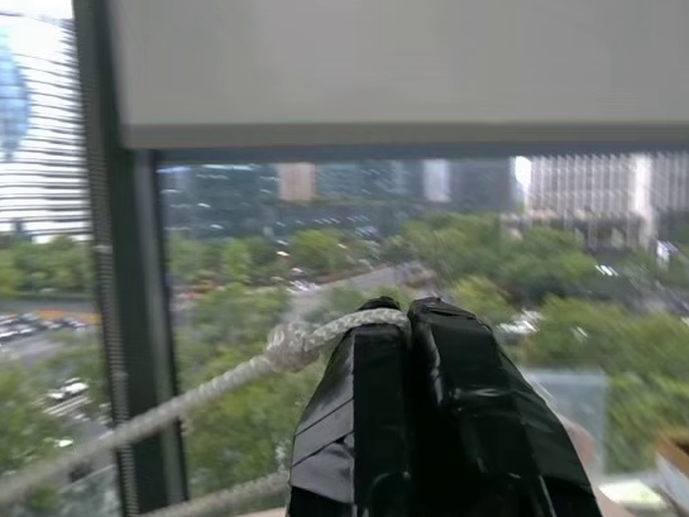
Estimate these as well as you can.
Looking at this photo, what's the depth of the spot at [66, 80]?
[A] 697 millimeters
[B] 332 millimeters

[A]

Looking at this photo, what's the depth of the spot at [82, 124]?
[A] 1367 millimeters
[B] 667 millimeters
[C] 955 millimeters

[B]

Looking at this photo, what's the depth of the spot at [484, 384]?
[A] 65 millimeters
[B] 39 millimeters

[A]

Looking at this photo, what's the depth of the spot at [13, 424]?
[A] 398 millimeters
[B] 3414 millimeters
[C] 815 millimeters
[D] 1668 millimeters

[C]

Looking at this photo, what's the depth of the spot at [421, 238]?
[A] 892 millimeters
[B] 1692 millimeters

[A]

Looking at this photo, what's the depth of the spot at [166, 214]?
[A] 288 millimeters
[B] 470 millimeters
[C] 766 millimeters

[C]

